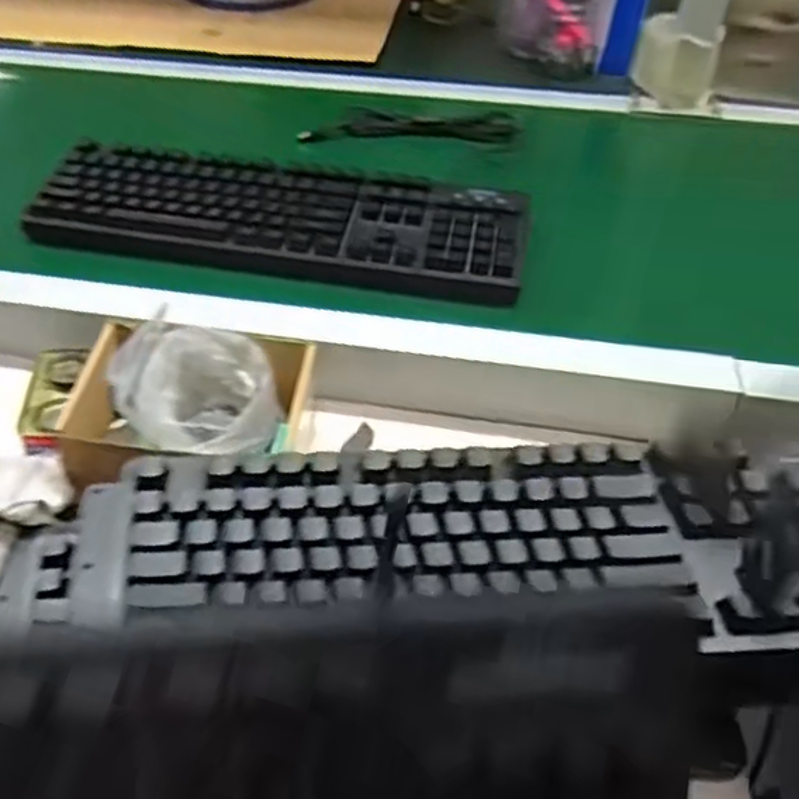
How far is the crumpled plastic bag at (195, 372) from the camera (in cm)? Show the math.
Opposite edges: (107, 379), (274, 379)
Physical size ~ 12.0 cm
Size in pixels = 274 - 107 = 167 px
Focal length ~ 860 px
Depth = focal length * physical size / size in pixels = 860 * 12.0 / 167 = 61.8 cm
